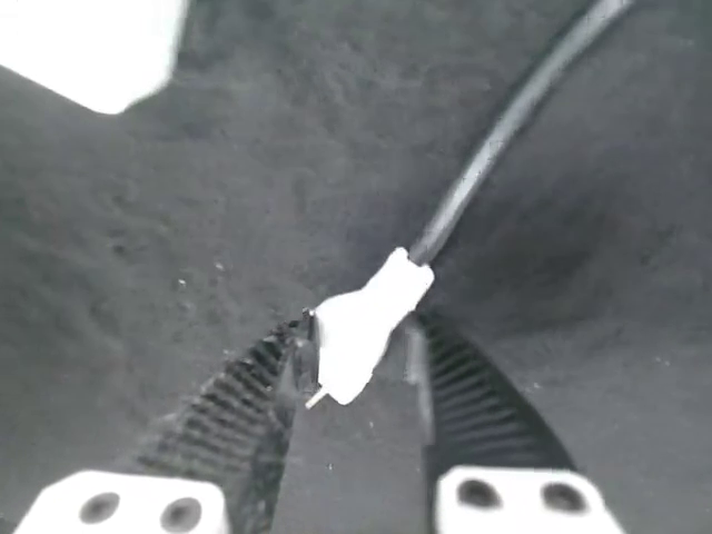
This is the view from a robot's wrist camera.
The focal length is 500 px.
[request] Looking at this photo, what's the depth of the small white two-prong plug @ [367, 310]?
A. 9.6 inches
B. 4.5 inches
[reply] B
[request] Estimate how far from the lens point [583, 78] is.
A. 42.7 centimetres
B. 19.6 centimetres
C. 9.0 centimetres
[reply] C
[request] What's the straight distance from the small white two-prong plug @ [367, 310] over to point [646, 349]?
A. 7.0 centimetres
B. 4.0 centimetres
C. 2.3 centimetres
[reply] A
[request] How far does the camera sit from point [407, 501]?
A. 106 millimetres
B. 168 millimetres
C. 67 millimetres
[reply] B
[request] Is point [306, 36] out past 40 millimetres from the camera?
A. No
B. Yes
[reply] B
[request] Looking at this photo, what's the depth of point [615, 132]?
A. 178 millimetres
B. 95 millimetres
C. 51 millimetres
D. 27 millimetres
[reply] B
